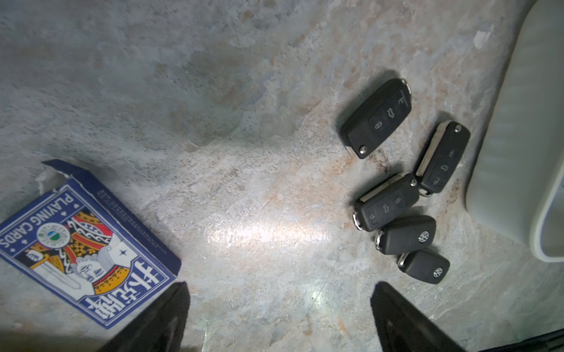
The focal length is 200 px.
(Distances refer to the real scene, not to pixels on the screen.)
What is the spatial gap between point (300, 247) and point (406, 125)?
0.14 m

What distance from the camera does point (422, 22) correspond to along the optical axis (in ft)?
0.53

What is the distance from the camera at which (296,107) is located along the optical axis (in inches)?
5.99

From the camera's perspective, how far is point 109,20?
113mm

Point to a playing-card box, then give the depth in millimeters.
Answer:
(82, 252), 121 millimeters

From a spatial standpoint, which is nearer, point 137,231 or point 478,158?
point 137,231

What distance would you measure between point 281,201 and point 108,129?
128 millimetres

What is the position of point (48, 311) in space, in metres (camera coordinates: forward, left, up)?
(0.143, 0.167, -0.091)

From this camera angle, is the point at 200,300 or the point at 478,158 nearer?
the point at 200,300

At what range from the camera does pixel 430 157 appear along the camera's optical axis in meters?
0.18

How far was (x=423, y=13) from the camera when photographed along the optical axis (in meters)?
0.16

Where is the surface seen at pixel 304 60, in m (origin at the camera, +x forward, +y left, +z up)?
(0.145, -0.019, 0.081)

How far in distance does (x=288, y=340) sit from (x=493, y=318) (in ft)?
1.15

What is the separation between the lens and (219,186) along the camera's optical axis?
0.499 feet

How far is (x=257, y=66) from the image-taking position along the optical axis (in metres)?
0.14

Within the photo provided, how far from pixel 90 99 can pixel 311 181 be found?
159 millimetres

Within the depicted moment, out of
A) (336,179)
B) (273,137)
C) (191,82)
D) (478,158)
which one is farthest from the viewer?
(478,158)

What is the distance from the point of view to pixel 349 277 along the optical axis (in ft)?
0.69
